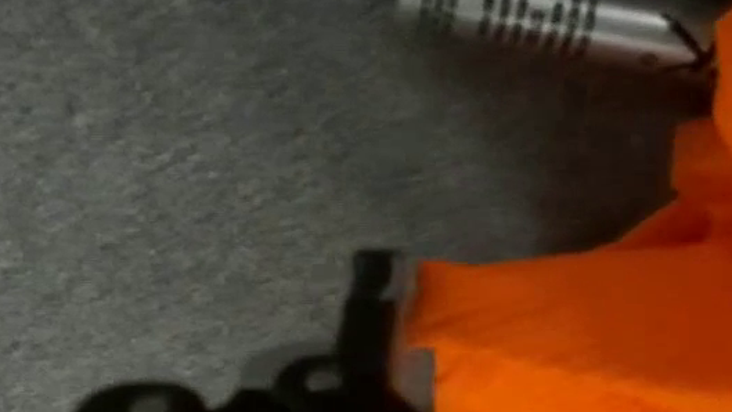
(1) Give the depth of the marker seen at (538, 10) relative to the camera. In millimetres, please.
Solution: About 173 millimetres.
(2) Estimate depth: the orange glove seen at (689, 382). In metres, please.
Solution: About 0.148 metres.
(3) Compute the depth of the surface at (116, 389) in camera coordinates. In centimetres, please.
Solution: About 11.6 centimetres.
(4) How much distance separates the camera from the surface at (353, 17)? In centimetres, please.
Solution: About 19.0 centimetres.
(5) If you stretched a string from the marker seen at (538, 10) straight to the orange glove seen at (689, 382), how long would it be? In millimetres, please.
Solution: About 68 millimetres.
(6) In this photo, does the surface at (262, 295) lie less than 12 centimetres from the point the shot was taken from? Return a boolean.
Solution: False
